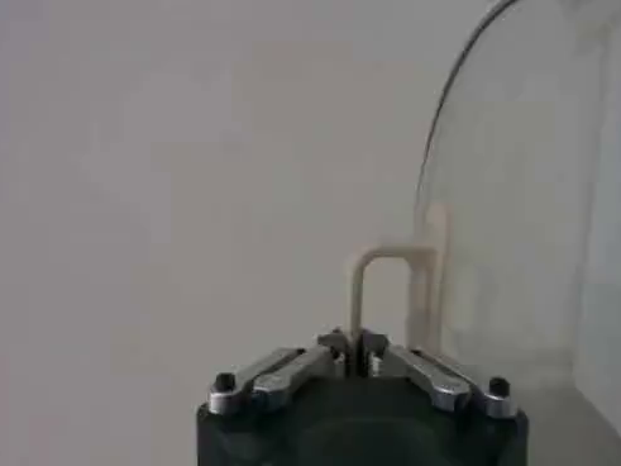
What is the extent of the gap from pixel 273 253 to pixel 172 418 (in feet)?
1.11

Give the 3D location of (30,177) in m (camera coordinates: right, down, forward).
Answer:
(-0.412, -0.081, 0.632)

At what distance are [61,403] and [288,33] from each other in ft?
2.27

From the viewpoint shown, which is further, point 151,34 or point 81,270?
point 81,270

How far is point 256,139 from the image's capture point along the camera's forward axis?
1.897 ft

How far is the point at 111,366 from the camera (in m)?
0.69

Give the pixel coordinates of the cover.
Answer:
(587,215)

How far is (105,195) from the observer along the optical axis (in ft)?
2.05

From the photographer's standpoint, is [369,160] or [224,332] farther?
[224,332]

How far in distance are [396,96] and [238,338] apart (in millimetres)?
423

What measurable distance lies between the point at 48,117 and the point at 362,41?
451 millimetres

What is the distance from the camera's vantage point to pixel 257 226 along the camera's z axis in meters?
0.61

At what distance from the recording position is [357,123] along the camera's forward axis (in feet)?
1.83

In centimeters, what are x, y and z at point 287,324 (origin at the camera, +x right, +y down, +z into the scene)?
(-3.4, 13.9, 63.4)

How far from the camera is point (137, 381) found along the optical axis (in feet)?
2.27

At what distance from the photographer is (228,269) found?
0.63 meters

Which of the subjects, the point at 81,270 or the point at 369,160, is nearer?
the point at 369,160

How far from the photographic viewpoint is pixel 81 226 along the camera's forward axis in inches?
25.21
